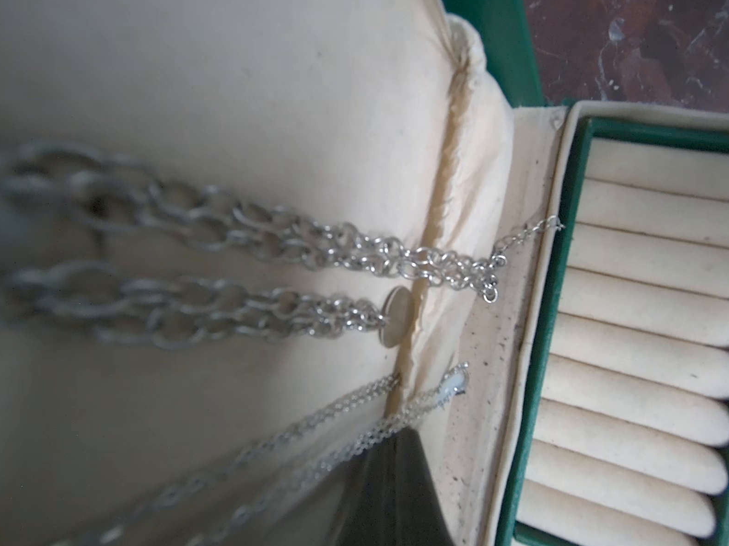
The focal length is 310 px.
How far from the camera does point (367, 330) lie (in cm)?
8.0

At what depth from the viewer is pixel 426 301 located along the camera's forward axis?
9.1cm

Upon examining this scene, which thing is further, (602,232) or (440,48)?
(602,232)

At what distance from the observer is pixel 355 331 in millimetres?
77

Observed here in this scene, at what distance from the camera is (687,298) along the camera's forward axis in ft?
0.33

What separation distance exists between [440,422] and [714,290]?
0.11 meters

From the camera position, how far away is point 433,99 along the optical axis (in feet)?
0.26

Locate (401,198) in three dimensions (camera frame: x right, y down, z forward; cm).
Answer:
(1.0, -1.8, 7.9)

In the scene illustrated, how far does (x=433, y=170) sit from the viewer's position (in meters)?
0.09

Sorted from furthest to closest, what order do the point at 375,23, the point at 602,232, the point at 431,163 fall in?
the point at 602,232
the point at 431,163
the point at 375,23

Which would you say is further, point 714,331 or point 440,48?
point 714,331

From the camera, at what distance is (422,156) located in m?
0.08

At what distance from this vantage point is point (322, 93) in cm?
5.8

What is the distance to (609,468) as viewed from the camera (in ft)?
0.35

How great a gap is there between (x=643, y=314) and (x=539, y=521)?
8.3 cm

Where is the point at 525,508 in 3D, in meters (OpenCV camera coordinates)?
(0.062, 0.084, 0.113)

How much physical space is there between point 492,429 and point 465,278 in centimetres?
6.0

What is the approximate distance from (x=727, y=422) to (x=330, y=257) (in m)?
0.14

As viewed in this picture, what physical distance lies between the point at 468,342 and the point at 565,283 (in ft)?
0.14

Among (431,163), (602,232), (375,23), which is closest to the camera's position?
(375,23)

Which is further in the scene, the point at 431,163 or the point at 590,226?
the point at 590,226

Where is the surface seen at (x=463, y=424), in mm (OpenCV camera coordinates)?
(40, 57, 121)
